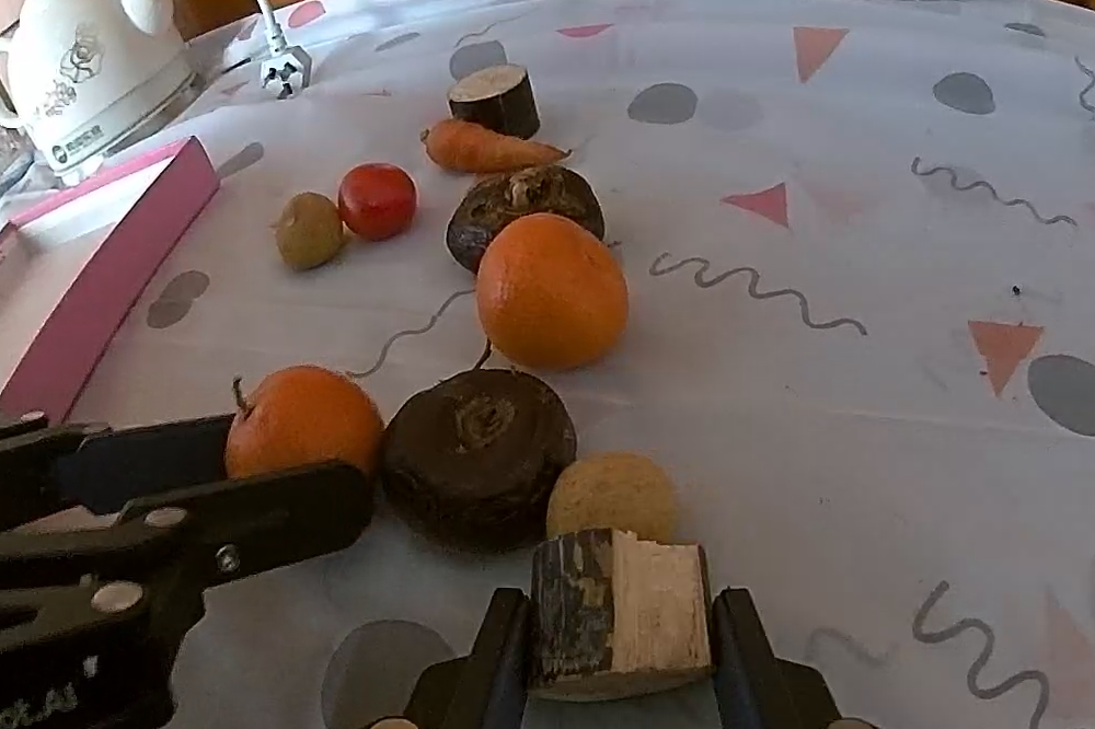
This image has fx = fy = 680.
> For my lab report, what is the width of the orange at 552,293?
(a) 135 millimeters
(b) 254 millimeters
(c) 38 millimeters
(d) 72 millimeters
c
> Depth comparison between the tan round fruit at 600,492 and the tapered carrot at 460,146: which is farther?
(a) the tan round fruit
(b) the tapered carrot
b
